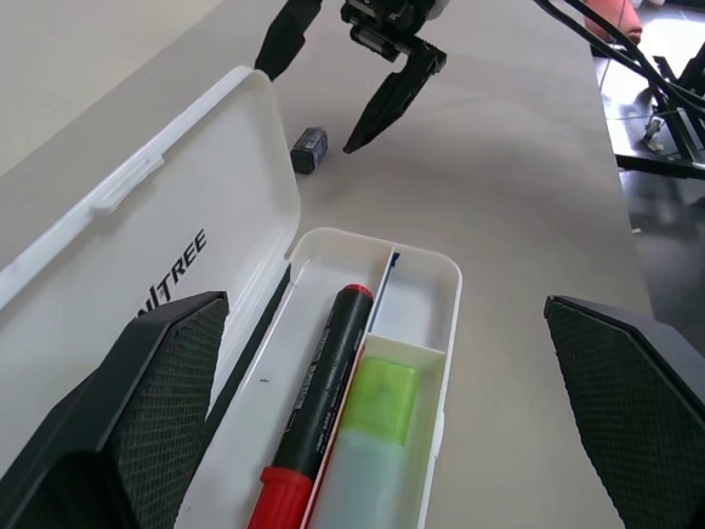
Question: Hey, which is nearer the camera, the red marker at (x=316, y=448) or pixel (x=302, y=302)?
Answer: the red marker at (x=316, y=448)

Question: Measure how much further back pixel (x=443, y=280) is relative to pixel (x=232, y=436).
Answer: 6.7 cm

Question: For pixel (x=195, y=343) and pixel (x=186, y=164), whose distance to the camera is larger?
Answer: pixel (x=186, y=164)

Question: Compare pixel (x=370, y=387) with pixel (x=369, y=123): which one is closer to the camera?
Answer: pixel (x=370, y=387)

Question: Between the red marker at (x=316, y=448) and pixel (x=369, y=123), what's the distance?
Answer: 18.6 cm

Question: Judging from the image, how far is pixel (x=443, y=280) from pixel (x=195, y=343)?
Answer: 18.4 cm

